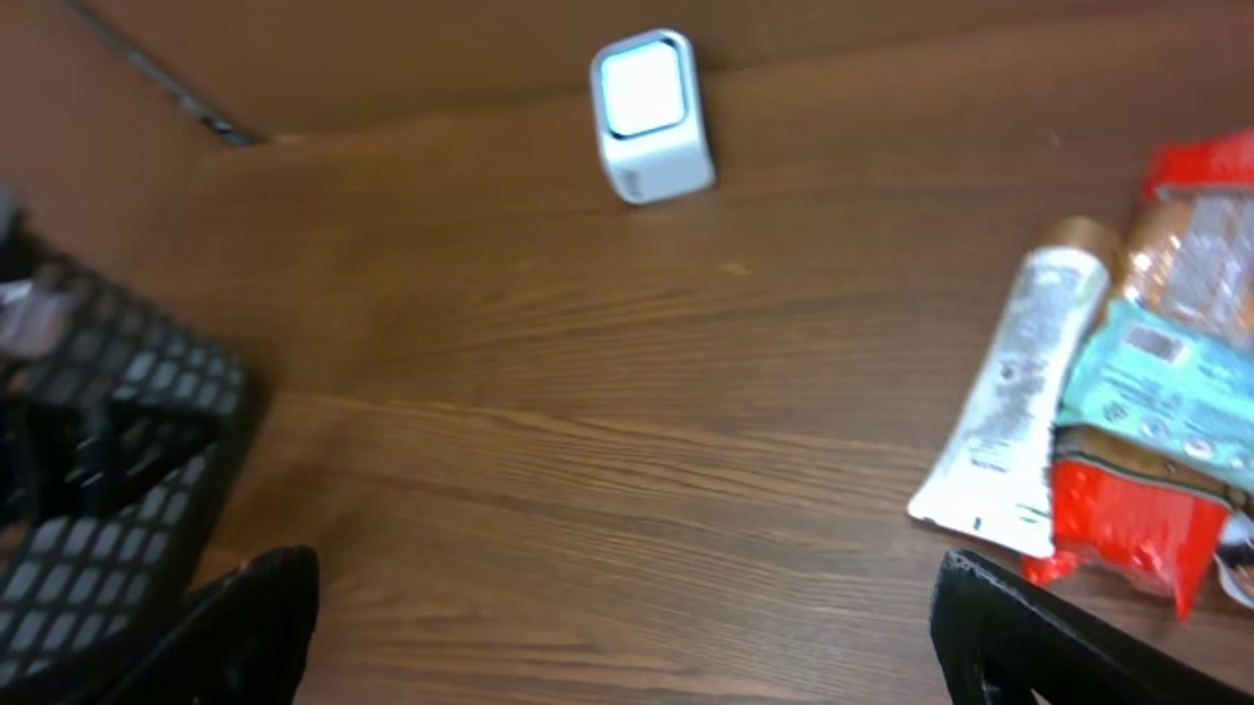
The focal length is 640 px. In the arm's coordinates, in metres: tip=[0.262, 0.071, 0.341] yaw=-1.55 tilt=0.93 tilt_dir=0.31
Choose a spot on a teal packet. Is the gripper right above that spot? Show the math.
Teal packet: at (1160, 384)
Where the gripper would land: (825, 639)
Error right in the image ≈ 0.191 m
Error up in the image ≈ 0.120 m
Image right, in the arm's axes = (cos(yaw), sin(yaw)) = (cos(-1.55), sin(-1.55)) = (0.021, -1.000)
Image up, in the arm's axes = (-sin(yaw), cos(yaw)) = (1.000, 0.021)
Move = error right × image right + error up × image up = 0.191 × (0.021, -1.000) + 0.120 × (1.000, 0.021) = (0.124, -0.188) m
New position = tip + move = (0.262, 0.071) + (0.124, -0.188) = (0.386, -0.117) m
Distance to move = √(0.124² + (-0.188)²) = 0.225 m
Lined up (within 0.02 m)? 0.225 ≥ 0.02, so no
